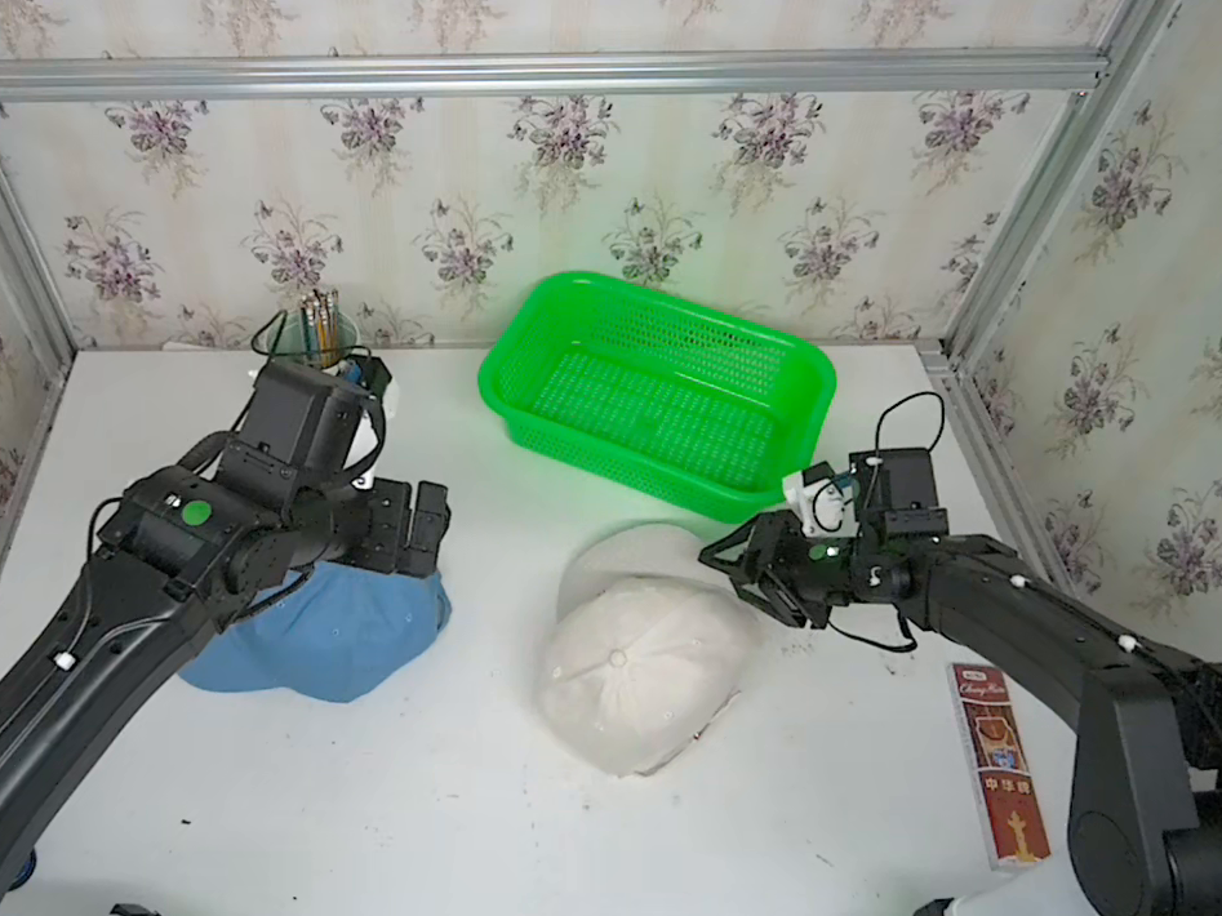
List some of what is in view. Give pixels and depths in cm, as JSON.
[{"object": "bundle of coloured pencils", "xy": [320, 311], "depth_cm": 102.2}]
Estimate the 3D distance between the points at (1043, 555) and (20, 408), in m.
1.228
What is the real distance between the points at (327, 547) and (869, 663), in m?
0.619
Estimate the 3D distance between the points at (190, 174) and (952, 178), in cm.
88.3
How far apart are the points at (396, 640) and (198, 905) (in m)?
0.298
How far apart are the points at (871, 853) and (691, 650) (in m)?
0.244
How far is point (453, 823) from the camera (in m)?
0.850
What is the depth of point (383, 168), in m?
1.081
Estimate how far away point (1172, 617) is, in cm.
93.3
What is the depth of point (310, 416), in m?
0.539
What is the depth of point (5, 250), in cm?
109.4
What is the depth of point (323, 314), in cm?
102.5
